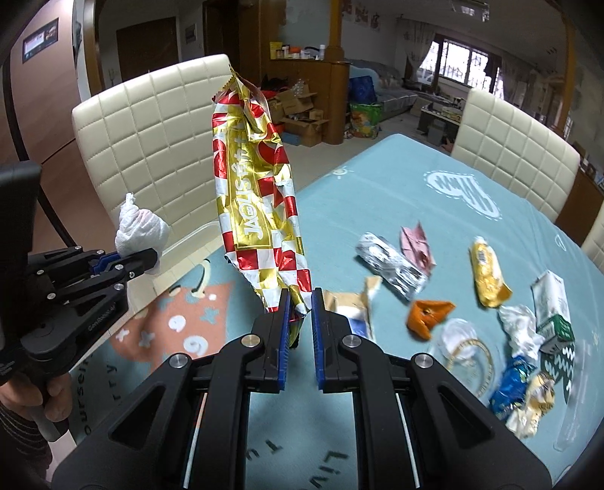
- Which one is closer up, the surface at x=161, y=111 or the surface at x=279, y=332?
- The surface at x=279, y=332 sits closer.
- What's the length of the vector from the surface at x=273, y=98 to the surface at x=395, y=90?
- About 2.71 meters apart.
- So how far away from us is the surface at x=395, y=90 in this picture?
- Estimated at 3.26 meters.
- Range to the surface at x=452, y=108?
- Somewhere near 2.25 meters.
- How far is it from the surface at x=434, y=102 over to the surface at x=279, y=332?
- 4.81 meters or so.
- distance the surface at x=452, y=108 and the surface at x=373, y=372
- Best guess: 3.49 meters.
